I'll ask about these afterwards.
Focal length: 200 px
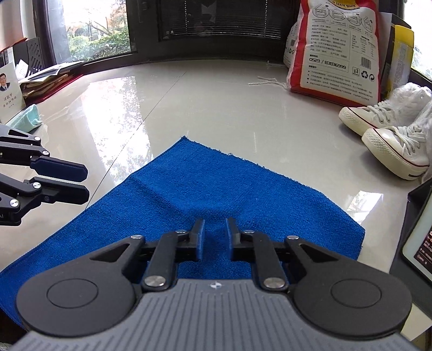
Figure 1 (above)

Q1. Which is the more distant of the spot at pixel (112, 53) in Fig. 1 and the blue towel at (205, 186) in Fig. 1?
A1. the spot at pixel (112, 53) in Fig. 1

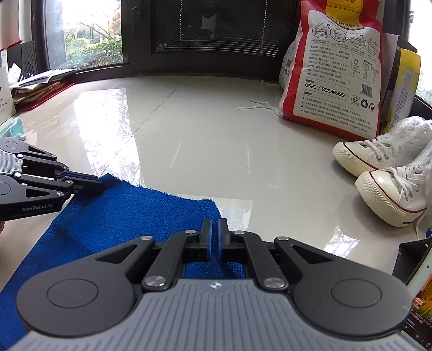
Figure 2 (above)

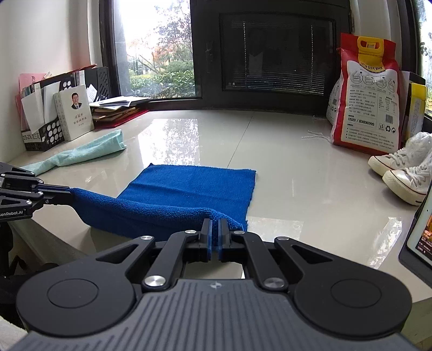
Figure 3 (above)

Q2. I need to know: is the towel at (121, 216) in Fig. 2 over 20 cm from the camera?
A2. no

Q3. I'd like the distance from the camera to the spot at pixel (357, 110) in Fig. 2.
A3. 31.1 cm

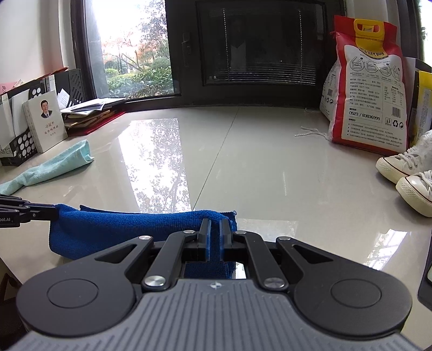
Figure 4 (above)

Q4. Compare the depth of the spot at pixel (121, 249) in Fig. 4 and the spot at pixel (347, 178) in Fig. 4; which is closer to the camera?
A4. the spot at pixel (121, 249) in Fig. 4

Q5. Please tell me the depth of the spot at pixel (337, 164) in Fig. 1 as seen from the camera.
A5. 24.0 cm

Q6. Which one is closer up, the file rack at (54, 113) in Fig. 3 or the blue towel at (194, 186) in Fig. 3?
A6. the blue towel

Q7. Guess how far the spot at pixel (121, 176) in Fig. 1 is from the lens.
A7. 23.2 cm

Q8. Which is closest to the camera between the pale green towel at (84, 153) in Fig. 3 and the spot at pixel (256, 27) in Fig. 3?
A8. the pale green towel at (84, 153) in Fig. 3

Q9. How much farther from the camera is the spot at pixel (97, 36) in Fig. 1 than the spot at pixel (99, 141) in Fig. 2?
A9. 38.2 cm

